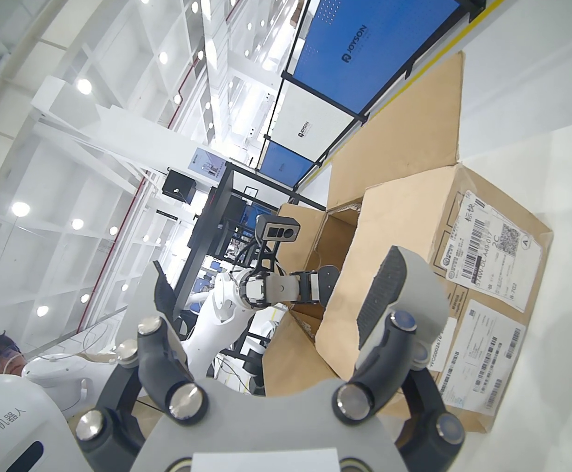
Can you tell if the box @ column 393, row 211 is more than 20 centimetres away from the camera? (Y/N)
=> Y
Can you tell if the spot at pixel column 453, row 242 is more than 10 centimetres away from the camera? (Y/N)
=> Y
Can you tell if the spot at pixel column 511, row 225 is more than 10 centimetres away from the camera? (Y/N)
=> Y
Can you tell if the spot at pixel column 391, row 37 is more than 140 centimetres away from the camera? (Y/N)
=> Y
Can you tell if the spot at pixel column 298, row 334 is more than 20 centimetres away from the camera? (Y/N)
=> Y
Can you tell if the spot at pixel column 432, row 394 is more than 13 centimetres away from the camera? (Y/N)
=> N
